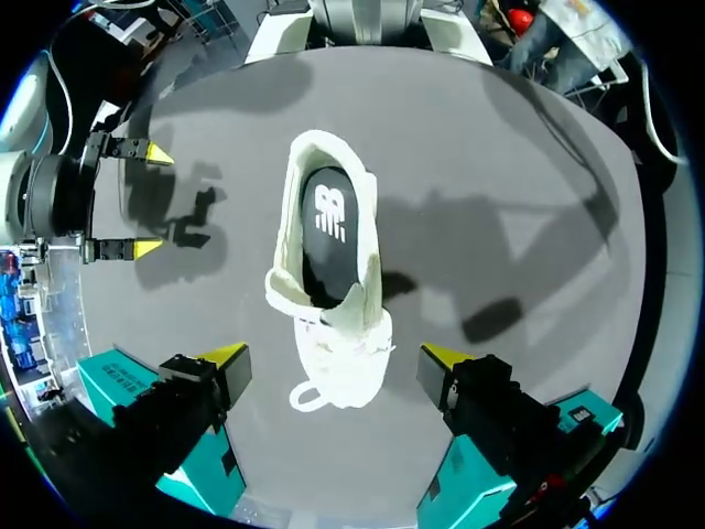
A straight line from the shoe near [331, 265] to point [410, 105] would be 0.247 metres long.
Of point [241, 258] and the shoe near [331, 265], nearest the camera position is the shoe near [331, 265].
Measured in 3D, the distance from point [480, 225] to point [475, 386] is 0.250 metres.
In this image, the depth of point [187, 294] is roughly 0.309 metres.
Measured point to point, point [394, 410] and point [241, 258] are 0.300 metres apart.
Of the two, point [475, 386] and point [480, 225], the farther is point [480, 225].
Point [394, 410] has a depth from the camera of 0.275 metres.
